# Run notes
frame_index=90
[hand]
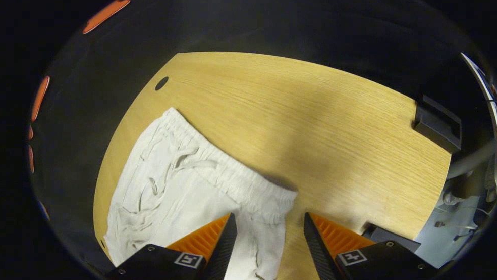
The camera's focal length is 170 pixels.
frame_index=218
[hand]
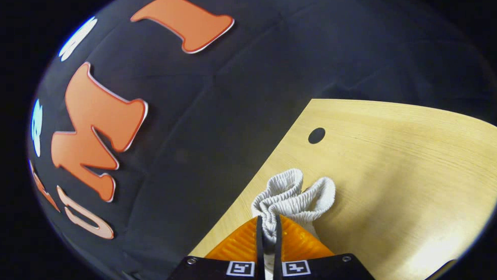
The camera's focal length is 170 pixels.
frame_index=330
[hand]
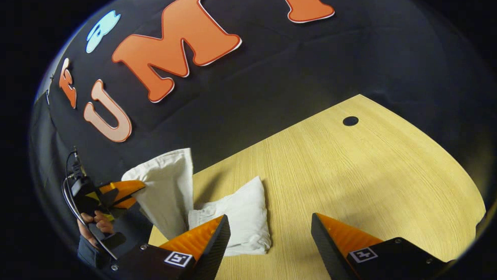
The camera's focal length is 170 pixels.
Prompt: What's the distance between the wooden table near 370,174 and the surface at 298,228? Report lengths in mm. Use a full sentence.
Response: The real-world distance between the wooden table near 370,174 and the surface at 298,228 is approximately 220 mm.

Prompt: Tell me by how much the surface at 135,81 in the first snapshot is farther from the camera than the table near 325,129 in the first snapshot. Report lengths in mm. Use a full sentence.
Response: The surface at 135,81 in the first snapshot sits deeper in the scene than the table near 325,129 in the first snapshot, by 249 mm.

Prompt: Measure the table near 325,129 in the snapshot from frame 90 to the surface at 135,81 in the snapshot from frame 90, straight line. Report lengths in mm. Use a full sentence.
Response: Measured point to point, the table near 325,129 in the snapshot from frame 90 and the surface at 135,81 in the snapshot from frame 90 are 587 mm apart.

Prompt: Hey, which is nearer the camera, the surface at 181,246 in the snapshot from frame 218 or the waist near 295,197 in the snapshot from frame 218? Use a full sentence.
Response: Looking at the surface at 181,246 in the snapshot from frame 218 and the waist near 295,197 in the snapshot from frame 218, the camera sits closer to the waist near 295,197 in the snapshot from frame 218.

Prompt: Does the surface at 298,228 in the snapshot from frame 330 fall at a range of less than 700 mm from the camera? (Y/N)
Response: Y

